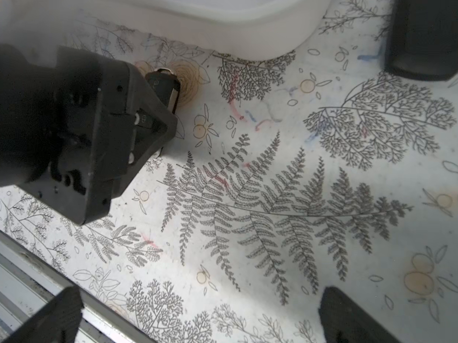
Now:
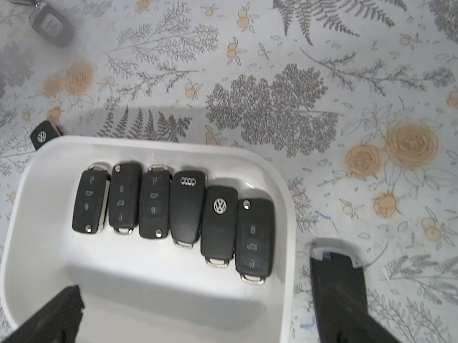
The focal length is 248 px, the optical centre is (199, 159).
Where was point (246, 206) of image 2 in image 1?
out of view
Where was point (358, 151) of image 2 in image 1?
out of view
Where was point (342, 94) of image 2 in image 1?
out of view
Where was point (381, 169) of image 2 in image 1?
out of view
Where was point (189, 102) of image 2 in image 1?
out of view
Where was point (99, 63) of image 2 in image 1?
out of view
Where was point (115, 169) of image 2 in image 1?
out of view
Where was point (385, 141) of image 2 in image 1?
out of view
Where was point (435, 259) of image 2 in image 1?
out of view
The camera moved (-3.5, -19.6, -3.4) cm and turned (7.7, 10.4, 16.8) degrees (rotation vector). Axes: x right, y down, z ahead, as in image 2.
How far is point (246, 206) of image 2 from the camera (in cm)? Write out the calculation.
Match in image 1: out of view, so can't triangulate
Depth by eye ≈ 22.5 cm
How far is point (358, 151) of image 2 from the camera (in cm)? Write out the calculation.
Match in image 1: out of view, so can't triangulate
Depth by eye ≈ 22.8 cm
